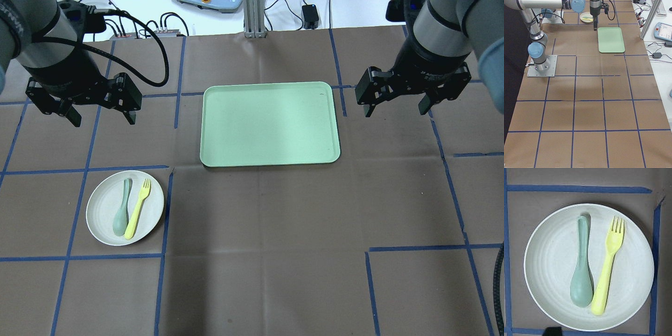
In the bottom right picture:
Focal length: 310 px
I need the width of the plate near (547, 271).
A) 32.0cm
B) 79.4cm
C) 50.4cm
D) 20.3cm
D

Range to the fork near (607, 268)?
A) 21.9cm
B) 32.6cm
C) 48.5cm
C

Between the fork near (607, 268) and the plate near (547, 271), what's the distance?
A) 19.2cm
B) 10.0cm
B

